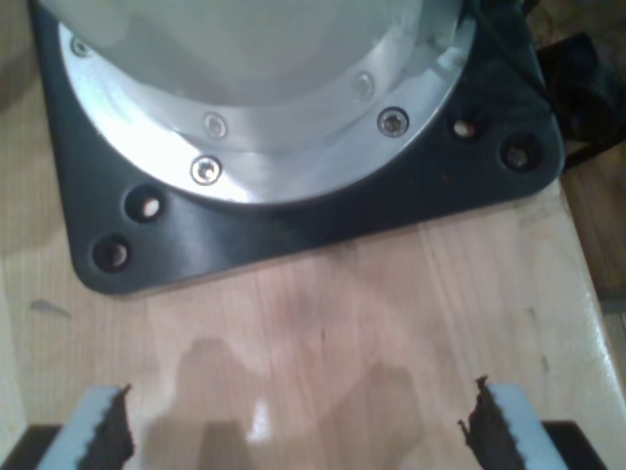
Is the point at (x=420, y=206) in excess of 0.43m from the lens?
1: No
2: Yes
Answer: 1
Range to the point at (x=31, y=196)?
1: 0.83m
2: 0.19m
3: 0.40m
Answer: 2
closest to cam between the point at (x=391, y=121) and the point at (x=126, y=315)?
1: the point at (x=126, y=315)
2: the point at (x=391, y=121)
Answer: 2
What distance separates the point at (x=21, y=102) from the camera?
1: 0.09m
2: 0.19m
Answer: 2
what depth is the point at (x=420, y=435) at
1: 0.08m
2: 0.04m
3: 0.17m
4: 0.38m
Answer: 3
I'd like to know the distance between the point at (x=31, y=196) and the point at (x=420, y=435).
1: 0.14m
2: 0.25m
Answer: 1
Report the depth value at the point at (x=115, y=325).
1: 0.18m
2: 0.39m
Answer: 1
